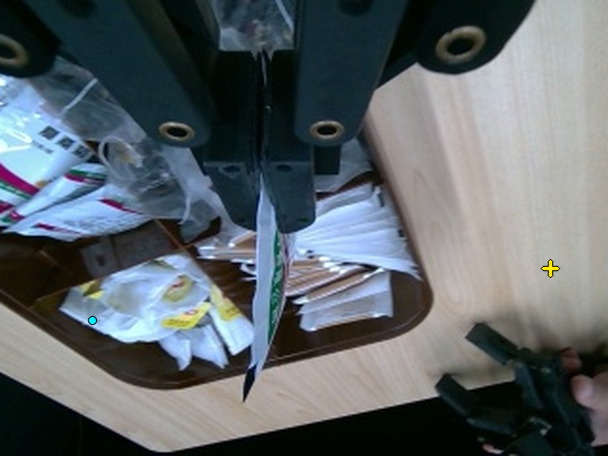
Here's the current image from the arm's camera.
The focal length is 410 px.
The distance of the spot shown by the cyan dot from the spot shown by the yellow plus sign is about 359 mm.
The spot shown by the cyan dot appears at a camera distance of 304 mm.
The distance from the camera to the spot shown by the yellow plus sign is 332 mm.
